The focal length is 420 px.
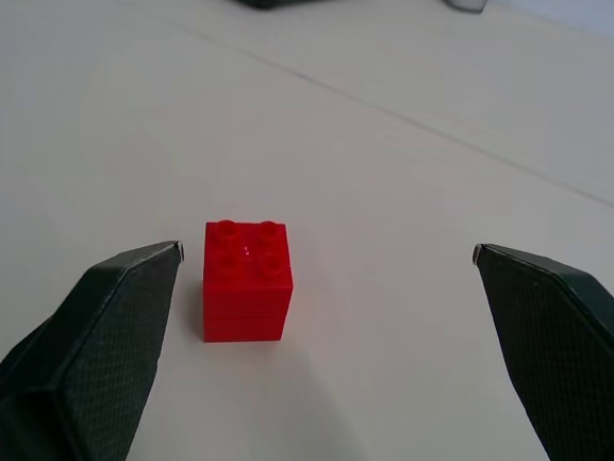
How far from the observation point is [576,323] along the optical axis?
0.065 meters

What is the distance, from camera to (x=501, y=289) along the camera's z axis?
8.8cm

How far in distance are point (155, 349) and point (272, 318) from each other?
0.075m

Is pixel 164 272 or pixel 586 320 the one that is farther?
pixel 164 272

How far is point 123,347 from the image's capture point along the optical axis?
0.068 meters

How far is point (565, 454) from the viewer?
67 millimetres

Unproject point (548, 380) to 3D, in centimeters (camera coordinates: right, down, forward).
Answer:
(4.1, 2.6, 7.1)

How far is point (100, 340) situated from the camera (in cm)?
6.1

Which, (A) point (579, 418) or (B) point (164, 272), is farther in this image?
(B) point (164, 272)

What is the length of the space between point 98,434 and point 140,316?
0.021m

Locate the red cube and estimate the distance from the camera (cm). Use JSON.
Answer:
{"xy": [247, 281], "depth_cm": 14.1}

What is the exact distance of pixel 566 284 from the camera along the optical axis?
0.228 ft

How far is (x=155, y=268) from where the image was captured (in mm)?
84

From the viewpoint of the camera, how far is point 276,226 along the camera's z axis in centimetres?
15.7

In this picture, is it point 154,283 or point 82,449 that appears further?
point 154,283

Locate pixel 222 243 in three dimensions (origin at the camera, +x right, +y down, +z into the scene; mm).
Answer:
(-30, 4, 147)

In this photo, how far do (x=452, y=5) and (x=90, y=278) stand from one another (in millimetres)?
663

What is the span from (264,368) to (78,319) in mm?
104
